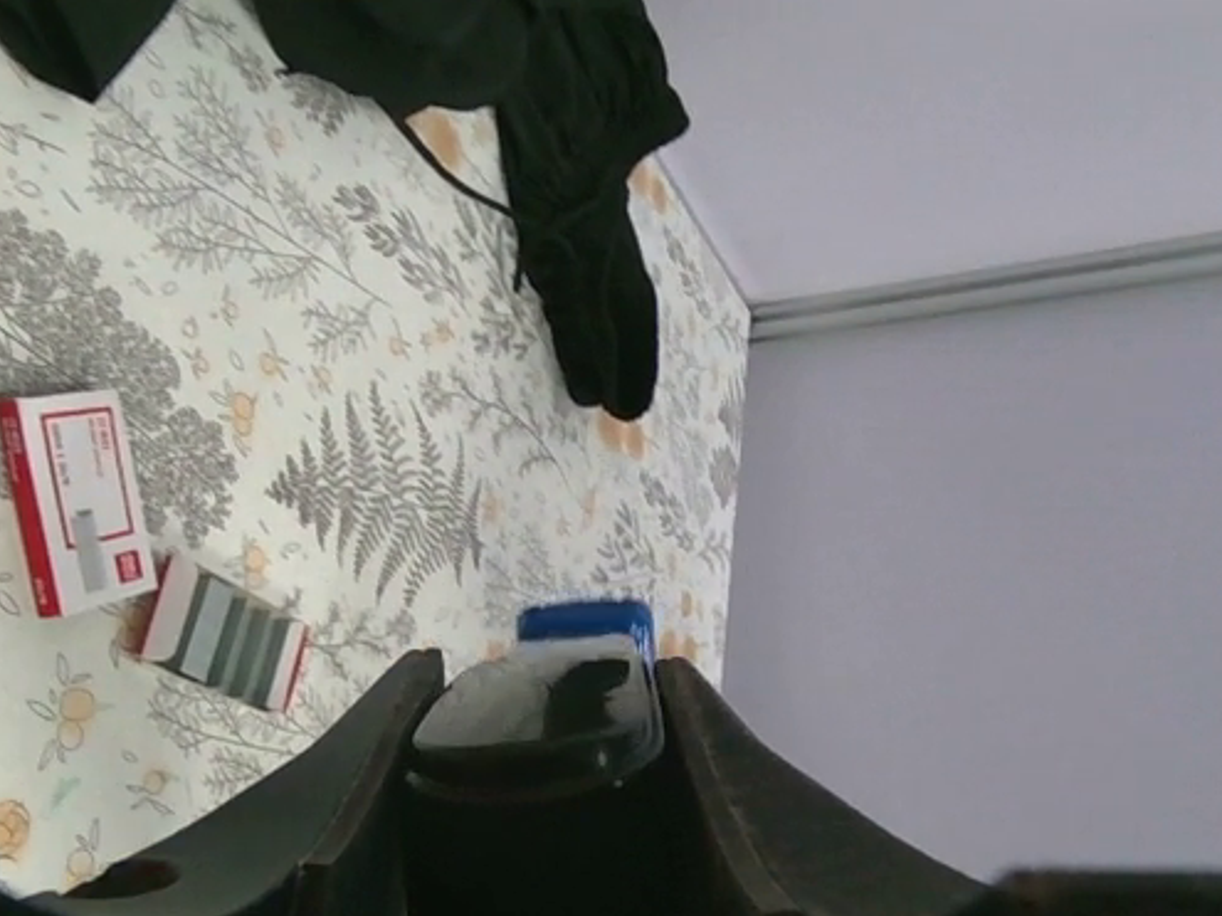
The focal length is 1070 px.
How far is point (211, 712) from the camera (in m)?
0.39
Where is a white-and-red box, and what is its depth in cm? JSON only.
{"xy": [62, 430], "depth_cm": 32.9}
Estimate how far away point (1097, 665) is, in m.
0.80
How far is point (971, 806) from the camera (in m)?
0.81
